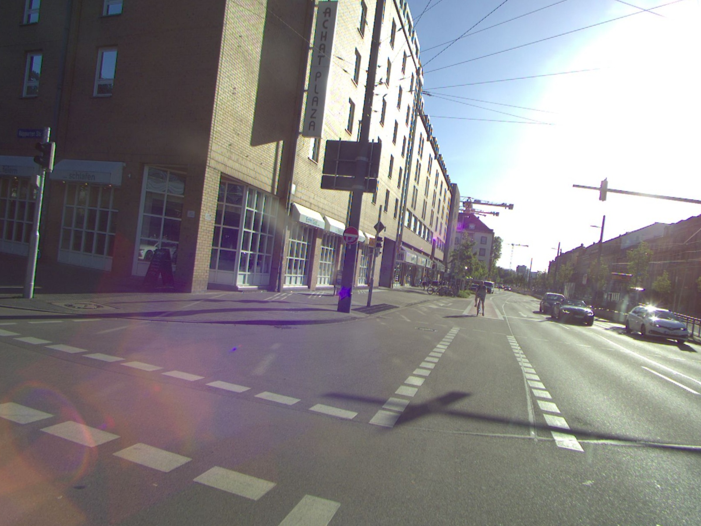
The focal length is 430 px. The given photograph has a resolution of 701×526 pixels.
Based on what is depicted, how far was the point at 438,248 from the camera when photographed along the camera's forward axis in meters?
77.4

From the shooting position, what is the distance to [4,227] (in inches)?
726

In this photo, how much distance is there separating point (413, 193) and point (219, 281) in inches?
1328

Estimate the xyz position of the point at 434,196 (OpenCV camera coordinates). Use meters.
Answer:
(12.22, -9.25, 61.91)

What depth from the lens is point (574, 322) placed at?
2612 cm

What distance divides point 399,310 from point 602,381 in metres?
13.0

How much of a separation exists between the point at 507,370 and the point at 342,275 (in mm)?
14270

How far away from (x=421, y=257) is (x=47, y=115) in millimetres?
42281

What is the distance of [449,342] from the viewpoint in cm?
1136

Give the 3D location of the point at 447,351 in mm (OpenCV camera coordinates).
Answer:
(2266, 1969, 9840)

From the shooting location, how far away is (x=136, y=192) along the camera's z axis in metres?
15.0

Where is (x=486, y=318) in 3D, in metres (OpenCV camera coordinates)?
(6.81, 2.70, 21.19)

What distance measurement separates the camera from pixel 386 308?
804 inches

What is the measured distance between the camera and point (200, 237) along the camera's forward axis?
13.8 m

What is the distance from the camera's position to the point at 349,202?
26.6 m

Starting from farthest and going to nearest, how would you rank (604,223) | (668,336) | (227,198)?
(604,223) → (668,336) → (227,198)

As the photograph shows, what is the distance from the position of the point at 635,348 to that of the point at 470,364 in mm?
10881

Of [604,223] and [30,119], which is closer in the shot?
[30,119]

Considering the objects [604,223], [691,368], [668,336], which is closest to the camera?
[691,368]

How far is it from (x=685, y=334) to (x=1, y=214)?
2994cm

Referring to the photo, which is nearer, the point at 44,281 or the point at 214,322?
the point at 214,322

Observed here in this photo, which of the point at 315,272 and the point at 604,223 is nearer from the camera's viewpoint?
the point at 315,272

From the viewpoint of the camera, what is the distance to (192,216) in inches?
546
